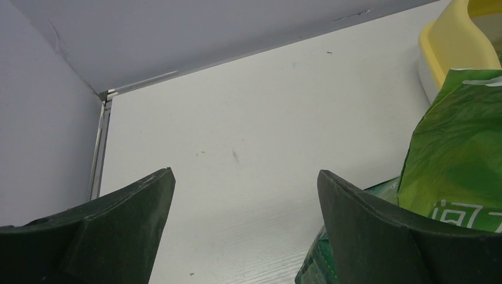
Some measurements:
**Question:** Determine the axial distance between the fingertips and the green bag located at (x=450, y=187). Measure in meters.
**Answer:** 0.013

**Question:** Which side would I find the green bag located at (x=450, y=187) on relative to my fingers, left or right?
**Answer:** right

